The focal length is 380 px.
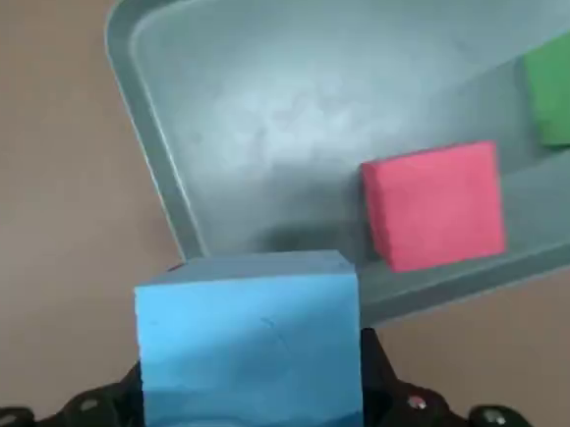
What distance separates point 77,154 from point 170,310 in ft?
0.676

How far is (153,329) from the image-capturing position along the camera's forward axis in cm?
10.4

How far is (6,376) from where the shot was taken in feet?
0.942

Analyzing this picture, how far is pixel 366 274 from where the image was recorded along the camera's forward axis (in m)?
0.264

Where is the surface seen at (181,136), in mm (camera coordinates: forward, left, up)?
(258, 69, 51)

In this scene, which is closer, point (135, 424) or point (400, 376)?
point (135, 424)

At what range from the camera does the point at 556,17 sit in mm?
237

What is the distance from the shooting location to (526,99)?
244mm

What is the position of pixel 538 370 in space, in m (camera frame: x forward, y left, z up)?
(0.267, -0.185, -0.115)

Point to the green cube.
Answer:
(569, 91)

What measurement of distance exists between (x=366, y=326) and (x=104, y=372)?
0.197m

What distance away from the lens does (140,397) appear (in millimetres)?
105

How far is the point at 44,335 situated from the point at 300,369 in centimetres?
26.0

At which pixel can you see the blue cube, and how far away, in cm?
[248, 340], 10.3 cm

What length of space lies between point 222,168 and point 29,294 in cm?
17.0

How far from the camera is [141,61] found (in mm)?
253

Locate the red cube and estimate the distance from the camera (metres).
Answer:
(435, 205), 0.193 metres

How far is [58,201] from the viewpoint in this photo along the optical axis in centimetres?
26.8

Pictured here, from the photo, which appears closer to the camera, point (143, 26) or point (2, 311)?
point (143, 26)

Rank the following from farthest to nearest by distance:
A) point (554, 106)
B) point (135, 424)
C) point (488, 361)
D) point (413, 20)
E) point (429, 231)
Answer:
point (488, 361) → point (413, 20) → point (554, 106) → point (429, 231) → point (135, 424)
